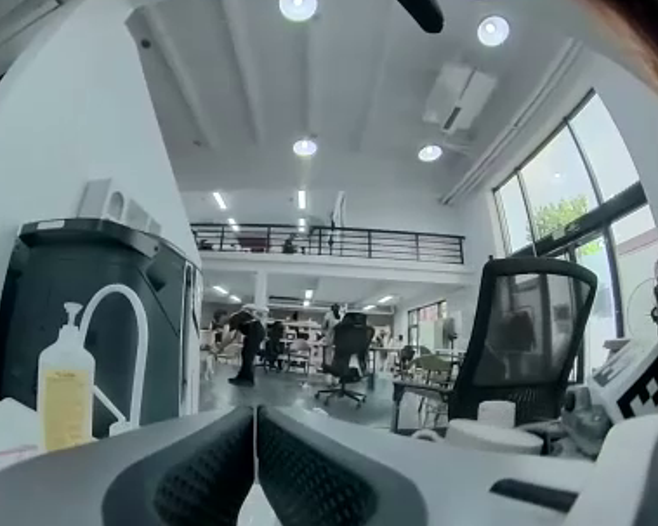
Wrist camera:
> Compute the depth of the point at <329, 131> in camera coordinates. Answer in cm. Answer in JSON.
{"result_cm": 687}
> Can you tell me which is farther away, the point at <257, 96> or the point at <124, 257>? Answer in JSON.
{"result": "point at <257, 96>"}
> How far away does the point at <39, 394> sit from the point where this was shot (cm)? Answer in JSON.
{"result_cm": 23}
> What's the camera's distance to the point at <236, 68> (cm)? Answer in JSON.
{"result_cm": 513}
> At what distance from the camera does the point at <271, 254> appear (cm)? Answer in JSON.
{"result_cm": 675}
